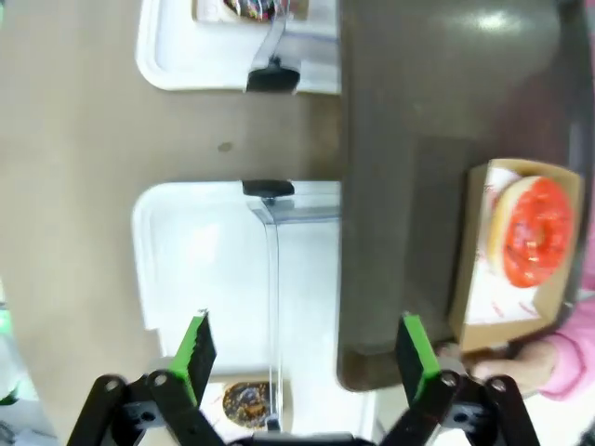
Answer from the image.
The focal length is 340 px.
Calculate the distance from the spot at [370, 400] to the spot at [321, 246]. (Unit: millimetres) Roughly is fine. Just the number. 289
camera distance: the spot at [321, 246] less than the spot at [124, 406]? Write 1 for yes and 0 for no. 0
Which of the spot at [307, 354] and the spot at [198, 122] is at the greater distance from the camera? spot at [307, 354]
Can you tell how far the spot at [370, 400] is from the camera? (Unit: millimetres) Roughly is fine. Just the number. 503
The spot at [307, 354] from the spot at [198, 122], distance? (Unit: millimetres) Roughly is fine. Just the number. 345
